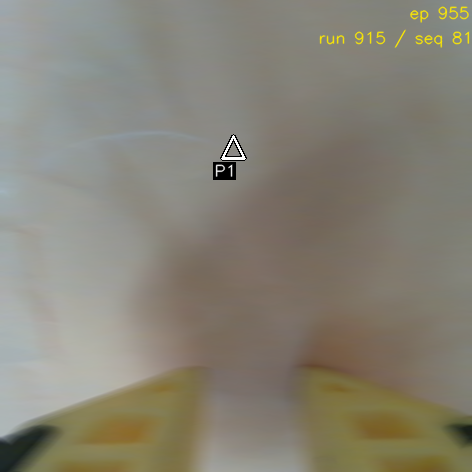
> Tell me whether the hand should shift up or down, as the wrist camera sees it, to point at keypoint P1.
Up, in the camera frame.
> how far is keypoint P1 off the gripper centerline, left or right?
Something like 0.4cm to the left.
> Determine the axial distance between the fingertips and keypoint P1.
Still 0.6cm.
